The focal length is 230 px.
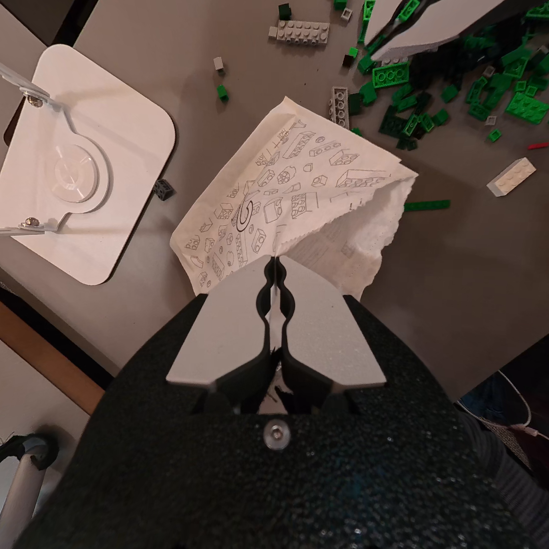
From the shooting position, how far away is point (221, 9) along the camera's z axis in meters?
0.226

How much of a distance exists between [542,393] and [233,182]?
0.369 metres

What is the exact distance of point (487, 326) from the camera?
252mm

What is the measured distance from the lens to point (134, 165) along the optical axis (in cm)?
25.8

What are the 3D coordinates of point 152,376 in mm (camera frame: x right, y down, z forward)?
(-34, 29, 65)

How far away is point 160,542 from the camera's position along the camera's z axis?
3.7 cm

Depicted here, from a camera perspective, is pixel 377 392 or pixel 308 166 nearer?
pixel 377 392

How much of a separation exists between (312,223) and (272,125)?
0.148m

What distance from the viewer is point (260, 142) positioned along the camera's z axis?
0.728 ft

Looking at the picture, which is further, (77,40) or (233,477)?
(77,40)

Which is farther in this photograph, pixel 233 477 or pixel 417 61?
pixel 417 61

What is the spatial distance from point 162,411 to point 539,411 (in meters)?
0.344

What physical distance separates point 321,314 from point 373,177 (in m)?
0.093

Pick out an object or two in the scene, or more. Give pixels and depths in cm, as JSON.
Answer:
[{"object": "grey table", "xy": [445, 282], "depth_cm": 24.9}, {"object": "white paper bag", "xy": [276, 190], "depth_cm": 17.0}, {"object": "white brick", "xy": [511, 176], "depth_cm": 21.6}]

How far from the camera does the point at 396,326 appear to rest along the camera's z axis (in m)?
0.263

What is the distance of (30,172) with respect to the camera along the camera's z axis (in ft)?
0.885

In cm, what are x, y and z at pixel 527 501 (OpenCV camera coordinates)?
(19.3, 17.3, 17.6)

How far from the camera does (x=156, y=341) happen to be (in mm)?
75
